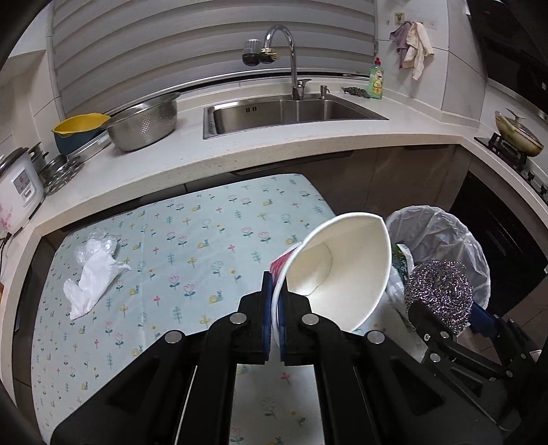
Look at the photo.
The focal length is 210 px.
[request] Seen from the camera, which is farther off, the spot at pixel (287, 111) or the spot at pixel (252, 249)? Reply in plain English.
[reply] The spot at pixel (287, 111) is deeper.
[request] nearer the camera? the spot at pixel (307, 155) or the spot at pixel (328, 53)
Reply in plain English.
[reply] Looks like the spot at pixel (307, 155).
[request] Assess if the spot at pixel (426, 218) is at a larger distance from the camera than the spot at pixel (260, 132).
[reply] no
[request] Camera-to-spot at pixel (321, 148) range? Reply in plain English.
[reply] Estimated at 44.4 cm.
